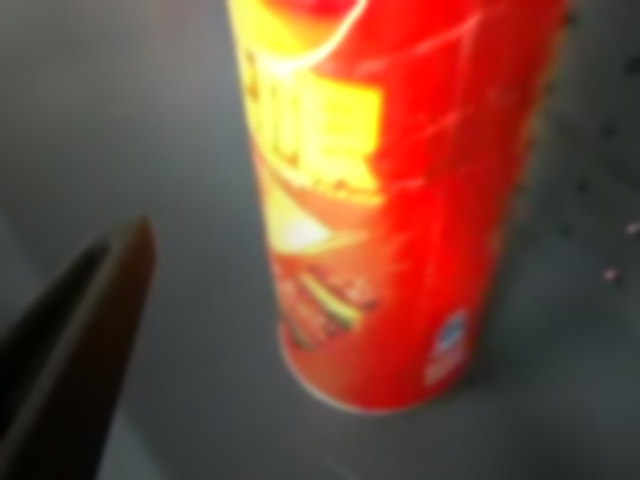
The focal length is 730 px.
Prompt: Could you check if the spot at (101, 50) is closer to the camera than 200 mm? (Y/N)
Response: N.

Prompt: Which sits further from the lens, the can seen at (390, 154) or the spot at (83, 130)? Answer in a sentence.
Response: Of the spot at (83, 130) and the can seen at (390, 154), the one farther from the camera is the spot at (83, 130).

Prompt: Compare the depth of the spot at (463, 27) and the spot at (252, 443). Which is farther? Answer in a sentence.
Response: Of the spot at (463, 27) and the spot at (252, 443), the camera is farther from the spot at (252, 443).

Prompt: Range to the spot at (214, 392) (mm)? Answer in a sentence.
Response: The spot at (214, 392) appears at a camera distance of 257 mm.

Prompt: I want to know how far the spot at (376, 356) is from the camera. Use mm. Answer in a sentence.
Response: The spot at (376, 356) appears at a camera distance of 213 mm.

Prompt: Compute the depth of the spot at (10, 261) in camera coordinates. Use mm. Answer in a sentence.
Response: Looking through the camera, the spot at (10, 261) is about 292 mm away.

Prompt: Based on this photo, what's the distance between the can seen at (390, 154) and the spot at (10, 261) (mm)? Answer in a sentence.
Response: The estimated distance from the spot at (10, 261) to the can seen at (390, 154) is 201 mm.

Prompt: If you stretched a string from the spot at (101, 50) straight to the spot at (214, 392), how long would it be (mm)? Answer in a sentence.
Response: Measured point to point, the spot at (101, 50) and the spot at (214, 392) are 195 mm apart.

